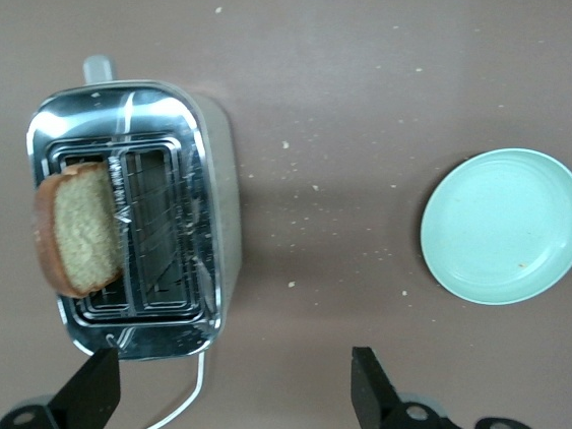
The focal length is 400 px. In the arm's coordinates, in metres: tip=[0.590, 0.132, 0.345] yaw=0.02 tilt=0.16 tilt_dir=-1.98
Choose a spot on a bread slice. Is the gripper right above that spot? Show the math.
Bread slice: at (76, 228)
Spot straight below the gripper: (271, 191)
Offset right in the image ≈ -0.145 m
Offset up in the image ≈ 0.013 m (measured parallel to the ground, though from here the point appears below the landing spot)
Image right, in the arm's axes = (cos(yaw), sin(yaw)) = (cos(0.02), sin(0.02)) = (1.000, 0.020)
Image up, in the arm's axes = (-sin(yaw), cos(yaw)) = (-0.020, 1.000)
Move = offset right × image right + offset up × image up = -0.145 × (1.000, 0.020) + 0.013 × (-0.020, 1.000) = (-0.145, 0.010) m
New position = tip + move = (0.590, 0.132) + (-0.145, 0.010) = (0.445, 0.142) m
Distance to move = √((-0.145)² + 0.010²) = 0.145 m
Lined up (within 0.02 m)? 0.145 ≥ 0.02, so no
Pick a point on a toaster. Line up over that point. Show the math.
Toaster: at (162, 138)
Spot straight below the gripper: (271, 191)
Offset right in the image ≈ -0.080 m
Offset up in the image ≈ 0.080 m
Image right, in the arm's axes = (cos(yaw), sin(yaw)) = (cos(0.02), sin(0.02)) = (1.000, 0.020)
Image up, in the arm's axes = (-sin(yaw), cos(yaw)) = (-0.020, 1.000)
Move = offset right × image right + offset up × image up = -0.080 × (1.000, 0.020) + 0.080 × (-0.020, 1.000) = (-0.082, 0.078) m
New position = tip + move = (0.590, 0.132) + (-0.082, 0.078) = (0.508, 0.210) m
Distance to move = √((-0.082)² + 0.078²) = 0.113 m
Lined up before the move (within 0.02 m)? 0.113 ≥ 0.02, so no
